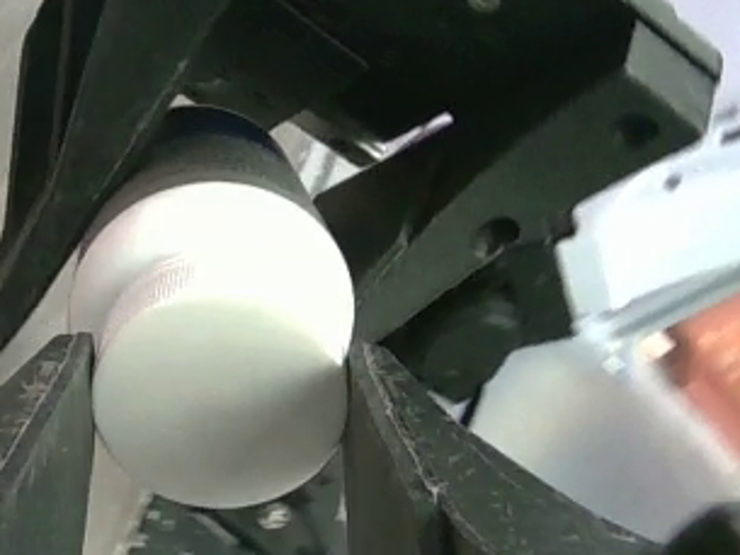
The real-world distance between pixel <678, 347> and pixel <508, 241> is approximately 27 in.
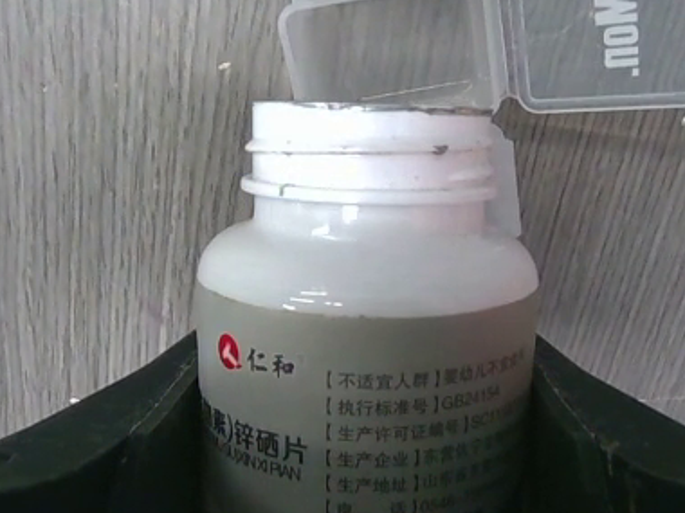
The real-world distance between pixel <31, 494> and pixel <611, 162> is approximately 5 in.
